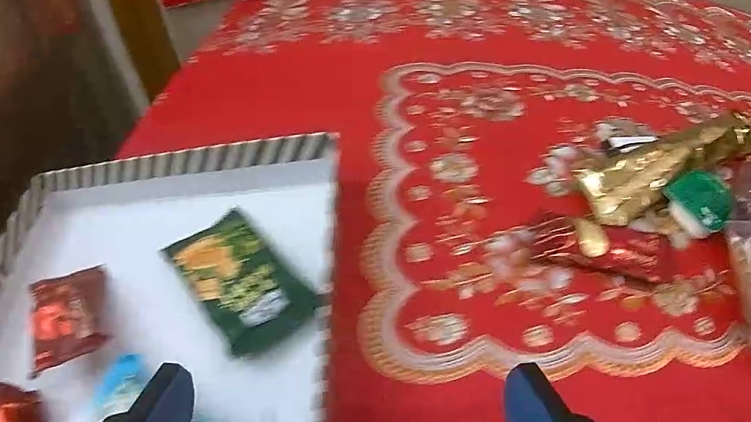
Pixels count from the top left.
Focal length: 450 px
Operator: If the green packet located at <242, 283> gets towed away from the middle of the image, which side goes last, left or right?
Robot: right
Operator: Does hugging the right side of the frame give more or less clearance from the striped box located at <178, 160> than hugging the left side?
Robot: more
